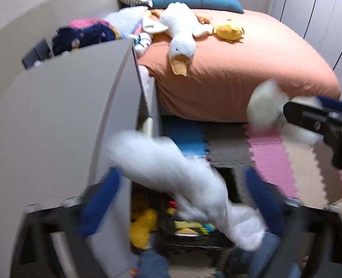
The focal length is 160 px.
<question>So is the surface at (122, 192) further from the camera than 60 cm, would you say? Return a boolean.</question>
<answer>False</answer>
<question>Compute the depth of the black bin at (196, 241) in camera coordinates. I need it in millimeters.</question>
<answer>About 608 mm.</answer>
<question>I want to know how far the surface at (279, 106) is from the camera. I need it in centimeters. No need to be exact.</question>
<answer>About 11 cm.</answer>
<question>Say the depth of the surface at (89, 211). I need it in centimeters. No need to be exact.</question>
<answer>About 7 cm.</answer>
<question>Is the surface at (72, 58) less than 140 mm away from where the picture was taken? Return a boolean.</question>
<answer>False</answer>
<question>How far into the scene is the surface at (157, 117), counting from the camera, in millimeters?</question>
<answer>About 839 mm.</answer>
